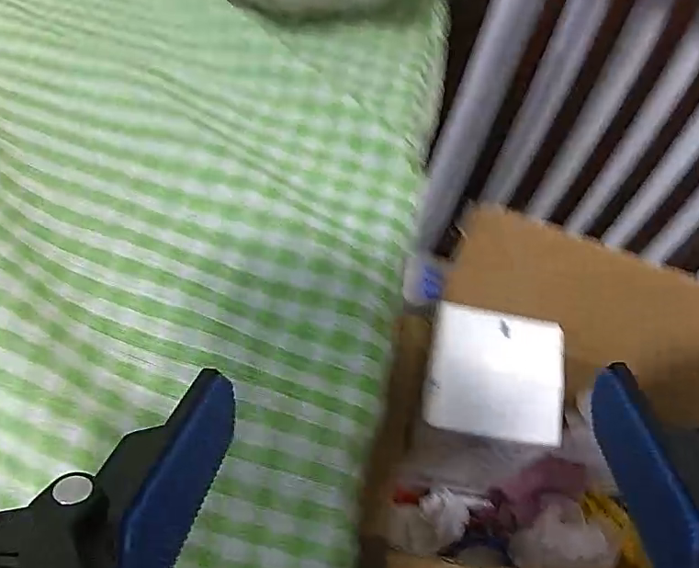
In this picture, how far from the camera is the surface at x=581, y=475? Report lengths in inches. Roughly 15.4 in.
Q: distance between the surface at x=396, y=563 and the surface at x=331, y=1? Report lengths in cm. Around 30.1 cm, point to point.
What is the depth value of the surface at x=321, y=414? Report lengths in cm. Somewhere near 18.2 cm.
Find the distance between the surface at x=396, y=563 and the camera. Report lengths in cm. The camera is 25.8 cm from the surface at x=396, y=563.
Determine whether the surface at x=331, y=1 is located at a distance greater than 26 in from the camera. Nope
